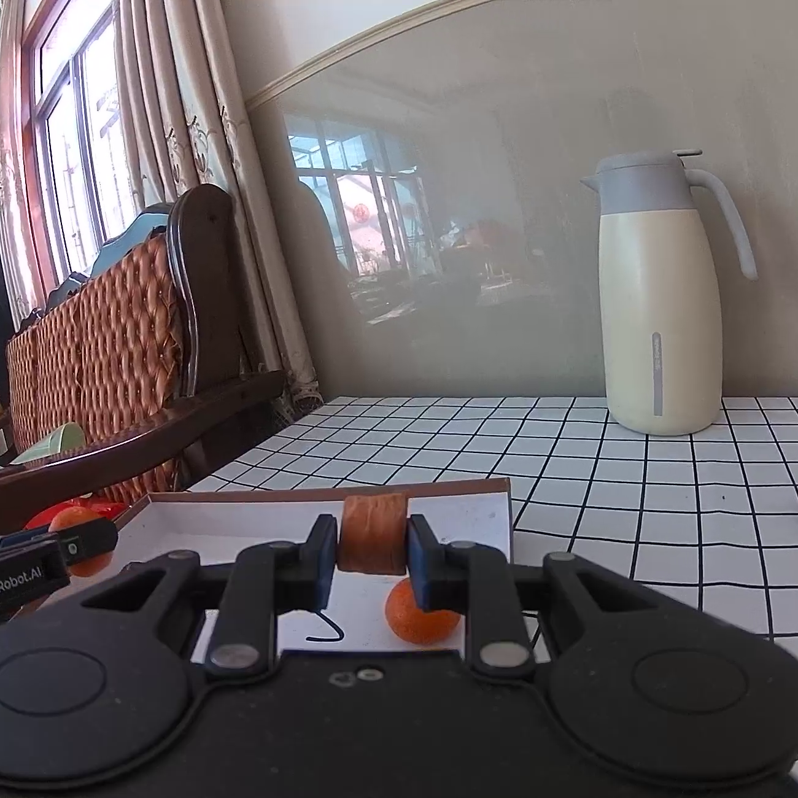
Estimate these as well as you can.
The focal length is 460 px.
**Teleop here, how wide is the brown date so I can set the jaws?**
1.8cm

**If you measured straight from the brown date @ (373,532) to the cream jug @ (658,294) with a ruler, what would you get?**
36.7cm

